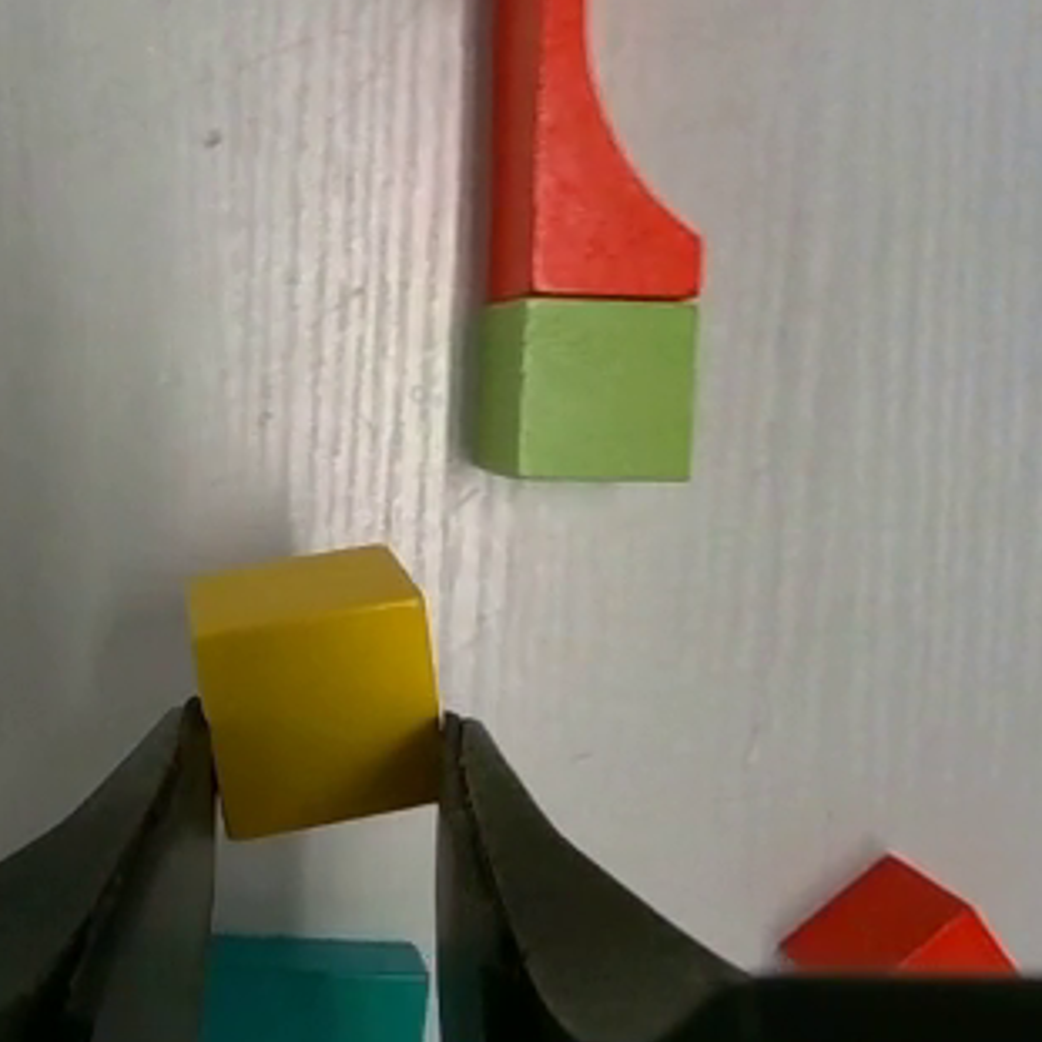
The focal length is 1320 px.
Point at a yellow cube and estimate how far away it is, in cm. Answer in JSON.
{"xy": [313, 665], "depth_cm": 13.9}
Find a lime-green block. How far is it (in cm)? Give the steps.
Position in the image: (591, 380)
Edge pixels: (582, 477), (588, 299)
Apparent span = sqrt((588 - 582)^2 + (477 - 299)^2) = 178 px
Physical span ≈ 2.4 cm
Distance = focal length * physical span / apparent span = 1320 * 2.4 / 178 = 17.8 cm
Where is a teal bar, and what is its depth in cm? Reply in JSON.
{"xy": [313, 1020], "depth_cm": 19.9}
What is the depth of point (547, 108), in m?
0.17
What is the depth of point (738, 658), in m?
0.22
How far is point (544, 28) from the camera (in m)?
0.17
